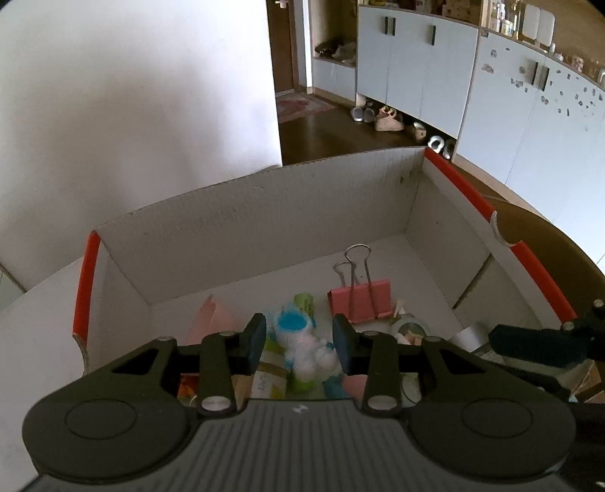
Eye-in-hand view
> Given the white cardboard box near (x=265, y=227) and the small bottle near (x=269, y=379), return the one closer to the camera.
The closer one is the small bottle.
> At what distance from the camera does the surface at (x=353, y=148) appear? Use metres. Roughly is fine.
1.76 m or so.
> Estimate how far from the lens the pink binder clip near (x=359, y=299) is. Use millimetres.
It's roughly 213 mm from the lens.
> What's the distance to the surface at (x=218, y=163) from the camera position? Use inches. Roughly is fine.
That's 40 in.
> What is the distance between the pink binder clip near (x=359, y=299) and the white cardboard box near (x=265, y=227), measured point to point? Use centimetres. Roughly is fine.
They're about 9 cm apart.
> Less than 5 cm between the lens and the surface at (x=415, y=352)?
no
